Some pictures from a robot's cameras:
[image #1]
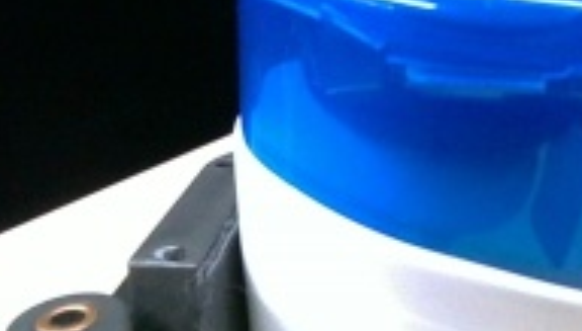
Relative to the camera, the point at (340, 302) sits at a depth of 3 inches.
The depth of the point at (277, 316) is 3 inches.
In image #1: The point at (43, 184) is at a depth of 38 inches.
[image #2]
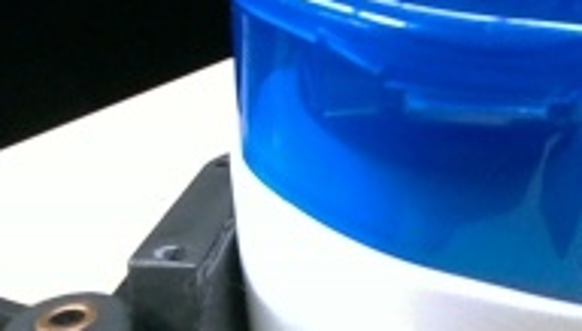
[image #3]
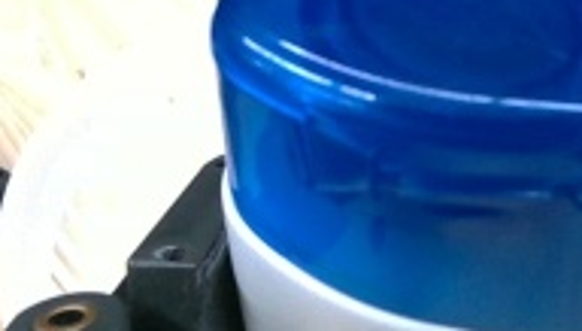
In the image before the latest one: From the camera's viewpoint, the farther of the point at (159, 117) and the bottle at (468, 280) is the point at (159, 117).
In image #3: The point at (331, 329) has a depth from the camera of 3 inches.
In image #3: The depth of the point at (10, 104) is 14 inches.
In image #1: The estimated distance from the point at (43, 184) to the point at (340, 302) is 38 inches.
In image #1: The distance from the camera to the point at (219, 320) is 3 inches.
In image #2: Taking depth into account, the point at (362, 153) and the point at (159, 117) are 17 inches apart.
